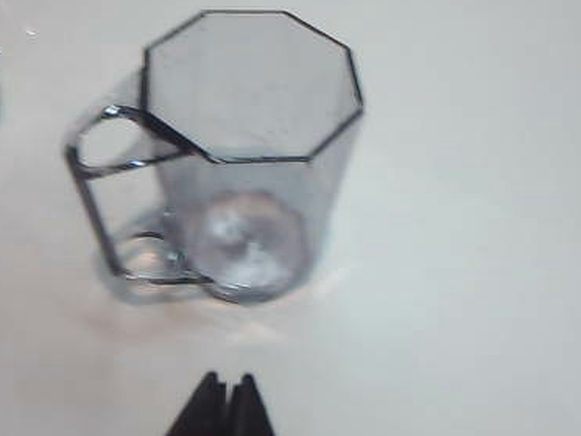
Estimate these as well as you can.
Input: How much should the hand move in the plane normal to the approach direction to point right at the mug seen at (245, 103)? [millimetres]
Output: 16 millimetres to the left, 62 millimetres down
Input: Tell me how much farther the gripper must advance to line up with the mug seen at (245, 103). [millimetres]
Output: about 192 millimetres
